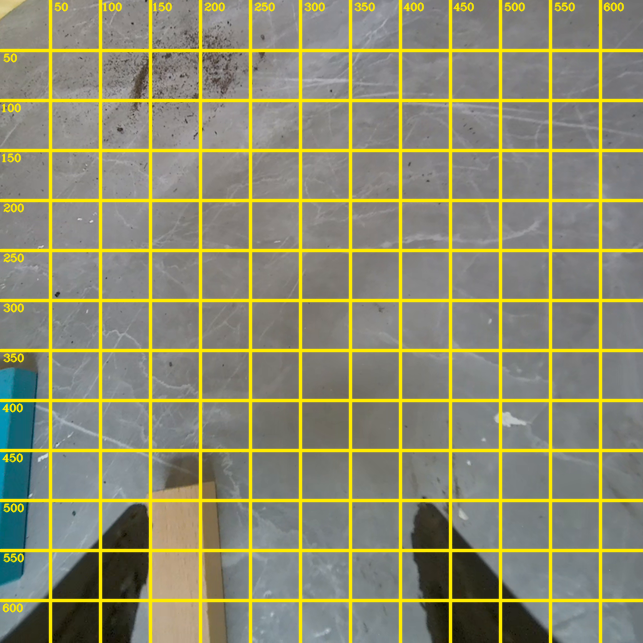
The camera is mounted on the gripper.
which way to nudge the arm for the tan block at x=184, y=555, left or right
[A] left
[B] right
[A] left
